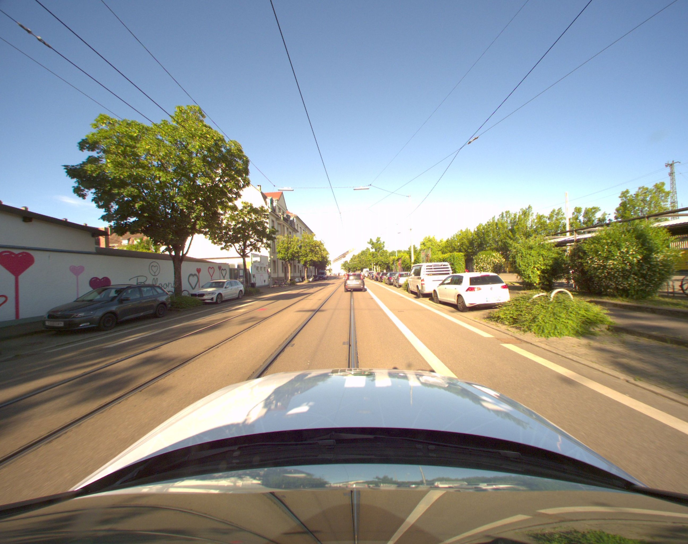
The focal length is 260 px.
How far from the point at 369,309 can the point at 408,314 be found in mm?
1848

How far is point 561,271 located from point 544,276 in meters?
0.68

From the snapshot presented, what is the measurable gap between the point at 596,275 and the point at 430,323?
6281 mm

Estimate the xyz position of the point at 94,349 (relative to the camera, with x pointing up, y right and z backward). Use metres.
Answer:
(-1.87, -6.15, -6.22)

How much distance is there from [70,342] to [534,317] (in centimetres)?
1275

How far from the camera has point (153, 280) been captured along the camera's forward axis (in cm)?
1561

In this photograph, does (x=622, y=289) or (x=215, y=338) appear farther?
(x=622, y=289)

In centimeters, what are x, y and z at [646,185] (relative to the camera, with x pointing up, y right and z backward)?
(743, 2649, -2288)

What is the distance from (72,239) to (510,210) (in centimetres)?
5176

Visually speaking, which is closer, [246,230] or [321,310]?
[321,310]

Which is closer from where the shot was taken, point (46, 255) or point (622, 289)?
point (622, 289)

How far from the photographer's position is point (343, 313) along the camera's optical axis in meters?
9.79

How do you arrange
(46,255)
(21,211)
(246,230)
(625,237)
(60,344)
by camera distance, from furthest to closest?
(246,230), (46,255), (21,211), (625,237), (60,344)

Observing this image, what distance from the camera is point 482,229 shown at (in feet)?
163

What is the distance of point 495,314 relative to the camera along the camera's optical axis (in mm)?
7549

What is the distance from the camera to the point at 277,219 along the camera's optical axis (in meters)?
42.5

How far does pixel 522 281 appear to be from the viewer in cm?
1252

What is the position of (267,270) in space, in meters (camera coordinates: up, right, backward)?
(0.05, -11.64, -37.09)

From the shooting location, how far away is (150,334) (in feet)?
24.9

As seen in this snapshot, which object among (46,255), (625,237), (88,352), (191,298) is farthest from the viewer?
(191,298)

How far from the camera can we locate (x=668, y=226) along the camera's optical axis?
8330mm

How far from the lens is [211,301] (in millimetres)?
15658

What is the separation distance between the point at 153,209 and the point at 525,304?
1497 cm
